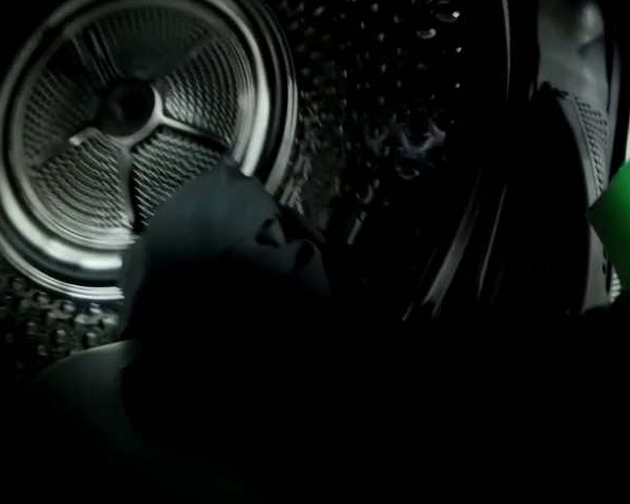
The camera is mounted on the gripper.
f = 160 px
- Compute the depth of point x=215, y=115 in camera coordinates.
1) 58.1 cm
2) 19.9 cm
3) 34.0 cm
- 2) 19.9 cm
- How much distance separates the camera from point x=265, y=152?
1) 12.8 cm
2) 27.2 cm
- 2) 27.2 cm
- Compute the depth of point x=237, y=136 in camera coordinates.
1) 7.4 cm
2) 13.4 cm
3) 24.4 cm
- 3) 24.4 cm
